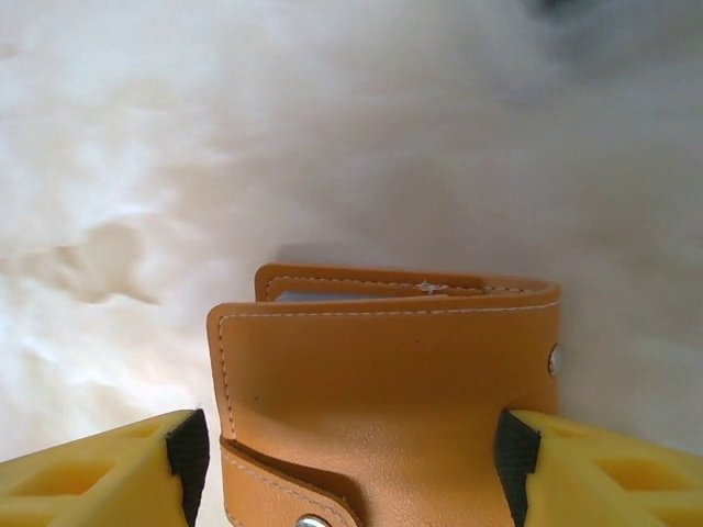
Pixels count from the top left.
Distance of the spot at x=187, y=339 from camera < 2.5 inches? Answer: No.
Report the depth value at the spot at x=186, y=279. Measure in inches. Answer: 5.1
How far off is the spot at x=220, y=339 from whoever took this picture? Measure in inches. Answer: 4.0
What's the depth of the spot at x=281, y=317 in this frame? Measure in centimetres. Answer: 9.6
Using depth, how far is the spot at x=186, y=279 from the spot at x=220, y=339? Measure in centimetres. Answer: 3.5
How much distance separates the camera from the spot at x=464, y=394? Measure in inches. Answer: 3.4
